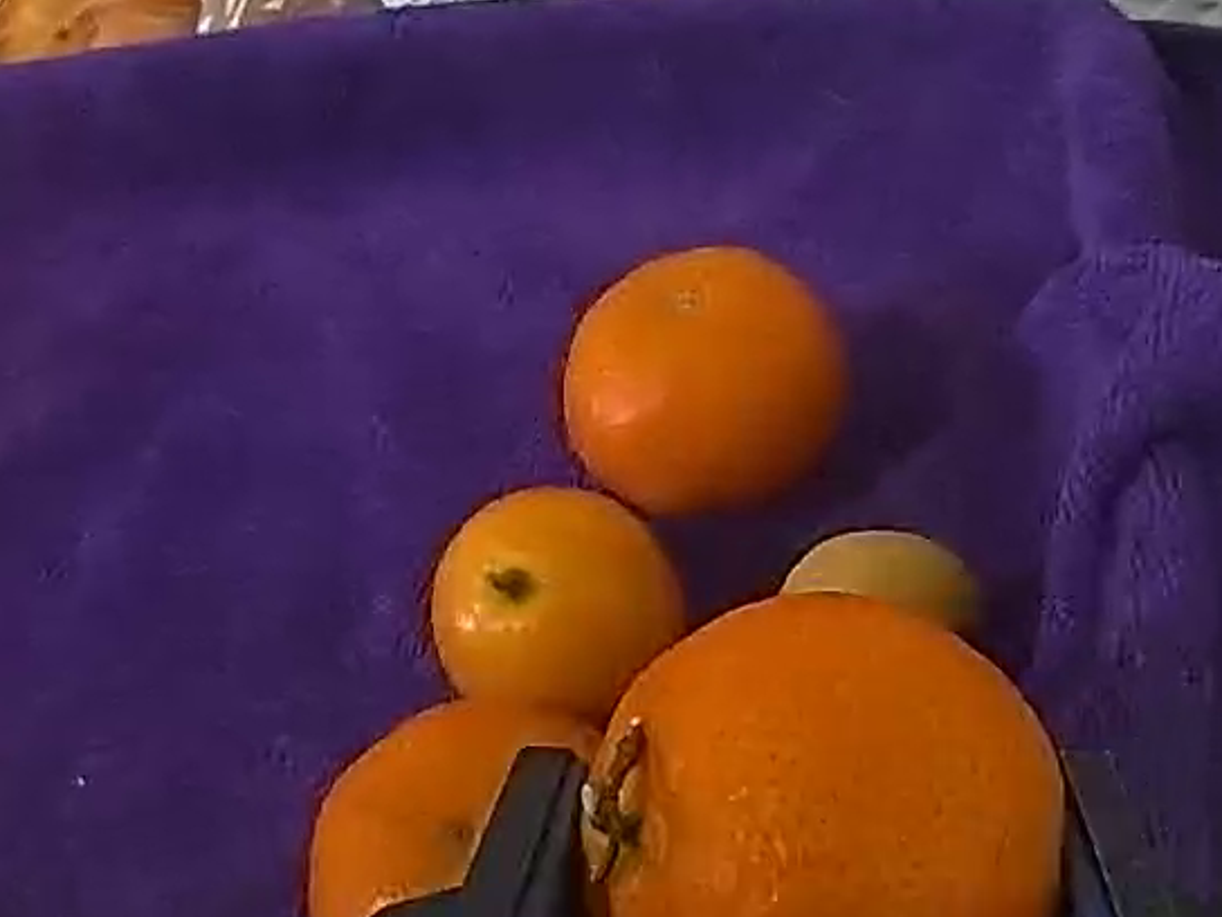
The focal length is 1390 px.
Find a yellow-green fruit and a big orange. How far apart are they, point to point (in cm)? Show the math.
Yellow-green fruit: pixel (942, 574), depth ≈ 16.2 cm
Big orange: pixel (816, 796), depth ≈ 9.6 cm
Difference across the image ≈ 1.8 cm
Depth difference = 16.2 - 9.6 = 6.6 cm
Distance = √(difference across the image² + depth difference²) = √(1.8² + 6.6²) = 6.8 cm
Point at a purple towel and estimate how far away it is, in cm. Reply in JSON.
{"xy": [180, 340], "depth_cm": 24.1}
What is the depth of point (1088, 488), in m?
0.152
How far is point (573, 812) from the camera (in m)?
0.106
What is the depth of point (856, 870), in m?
0.094
